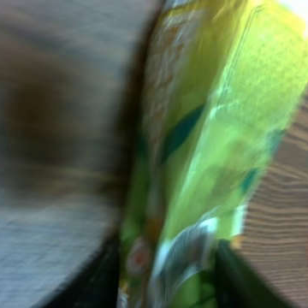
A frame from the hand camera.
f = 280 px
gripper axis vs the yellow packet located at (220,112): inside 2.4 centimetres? no
